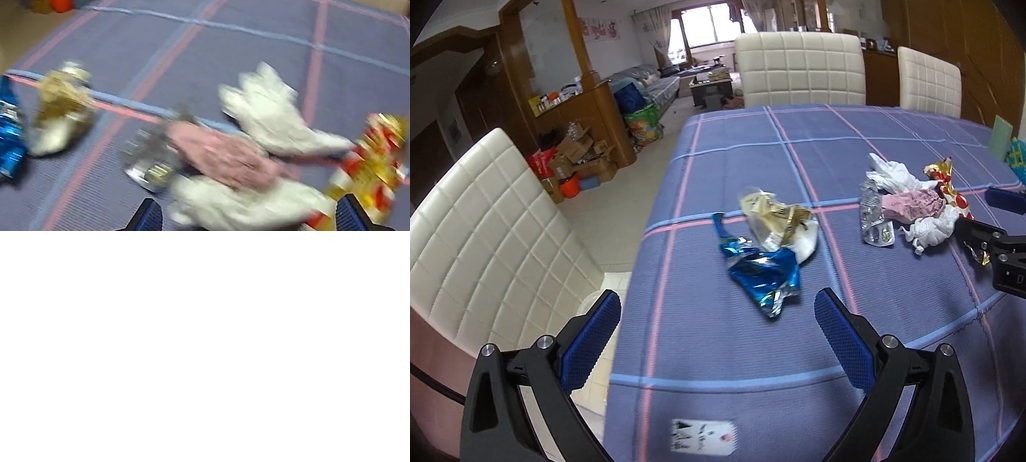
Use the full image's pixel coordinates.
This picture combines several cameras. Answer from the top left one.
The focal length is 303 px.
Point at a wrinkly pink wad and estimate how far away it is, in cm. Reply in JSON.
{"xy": [224, 152], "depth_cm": 17.0}
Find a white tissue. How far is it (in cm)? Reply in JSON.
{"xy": [248, 209], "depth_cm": 15.8}
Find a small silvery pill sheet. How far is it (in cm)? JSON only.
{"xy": [151, 164], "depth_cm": 20.0}
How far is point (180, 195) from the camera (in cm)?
17.4
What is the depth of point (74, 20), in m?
0.35
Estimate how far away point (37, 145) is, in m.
0.20
